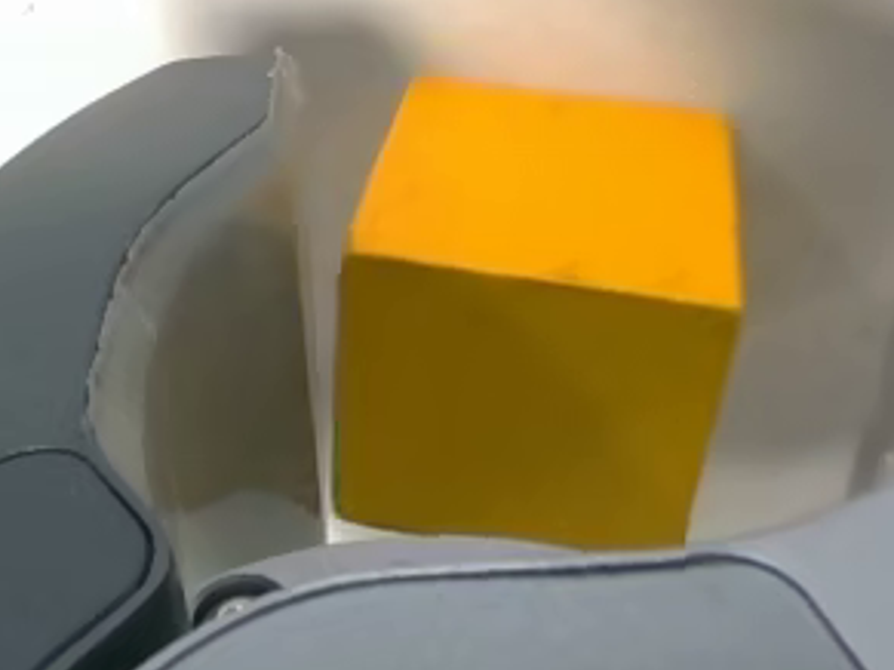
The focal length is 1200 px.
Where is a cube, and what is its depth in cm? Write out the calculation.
Location: (545, 305)
Endpoints: (339, 296), (736, 336)
Apparent size = √((736 - 339)² + (336 - 296)²) = 399 px
Physical size ≈ 3.9 cm
Distance from the camera = focal length × physical size / apparent size = 1200 × 3.9 / 399 = 11.7 cm
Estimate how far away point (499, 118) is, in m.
0.145
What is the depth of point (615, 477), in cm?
12.5
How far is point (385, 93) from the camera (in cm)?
15.8
